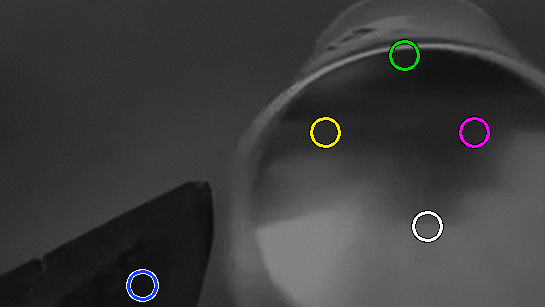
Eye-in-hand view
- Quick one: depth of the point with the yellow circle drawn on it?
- 10.0 cm
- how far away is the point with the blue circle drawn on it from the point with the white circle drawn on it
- 4.6 cm
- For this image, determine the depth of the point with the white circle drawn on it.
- 10.1 cm
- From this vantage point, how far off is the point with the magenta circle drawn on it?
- 9.5 cm
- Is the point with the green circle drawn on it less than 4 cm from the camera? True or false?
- False
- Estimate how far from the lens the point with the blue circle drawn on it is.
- 8.5 cm
